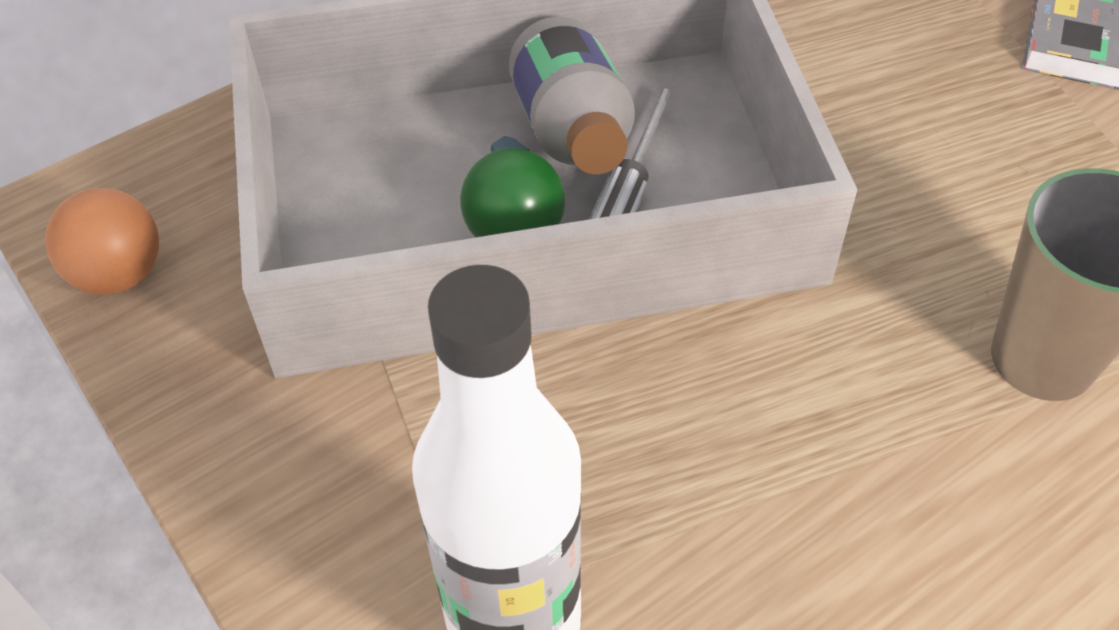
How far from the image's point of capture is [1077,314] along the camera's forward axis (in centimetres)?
53.6

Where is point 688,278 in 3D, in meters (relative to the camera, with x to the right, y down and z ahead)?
(0.067, -0.019, 0.619)

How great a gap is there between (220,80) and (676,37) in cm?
56.7

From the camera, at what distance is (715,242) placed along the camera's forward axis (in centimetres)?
59.9

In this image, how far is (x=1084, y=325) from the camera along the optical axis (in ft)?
1.77

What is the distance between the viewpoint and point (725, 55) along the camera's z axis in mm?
749

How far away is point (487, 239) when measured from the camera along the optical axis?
57.2cm

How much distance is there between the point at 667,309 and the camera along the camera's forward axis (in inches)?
25.06

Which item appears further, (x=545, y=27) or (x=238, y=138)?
(x=545, y=27)

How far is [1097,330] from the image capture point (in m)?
0.54

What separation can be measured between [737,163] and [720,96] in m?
0.06

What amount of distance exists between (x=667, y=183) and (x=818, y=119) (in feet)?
0.34

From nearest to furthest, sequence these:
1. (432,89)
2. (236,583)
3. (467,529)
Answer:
(467,529), (236,583), (432,89)

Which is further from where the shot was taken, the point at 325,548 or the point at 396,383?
the point at 396,383

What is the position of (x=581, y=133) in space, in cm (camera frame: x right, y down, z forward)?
(1.1, -9.3, 61.6)

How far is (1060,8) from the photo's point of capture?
2.489 feet

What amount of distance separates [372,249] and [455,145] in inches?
3.56

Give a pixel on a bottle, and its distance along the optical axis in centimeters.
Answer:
(496, 466), 39.0 centimeters
